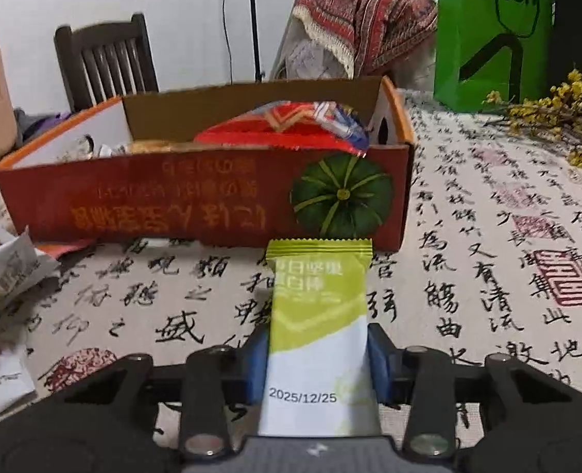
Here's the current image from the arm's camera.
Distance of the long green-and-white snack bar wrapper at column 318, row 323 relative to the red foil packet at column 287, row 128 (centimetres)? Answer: 11.7
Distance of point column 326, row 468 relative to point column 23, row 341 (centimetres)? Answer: 21.8
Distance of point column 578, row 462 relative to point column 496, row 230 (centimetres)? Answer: 23.7
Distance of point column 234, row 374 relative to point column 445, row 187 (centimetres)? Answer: 27.1
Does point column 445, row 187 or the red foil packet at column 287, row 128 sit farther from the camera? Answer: point column 445, row 187
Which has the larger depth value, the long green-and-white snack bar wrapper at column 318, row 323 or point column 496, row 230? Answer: point column 496, row 230
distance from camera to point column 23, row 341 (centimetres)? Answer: 18.6
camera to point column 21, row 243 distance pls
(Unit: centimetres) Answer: 15.9
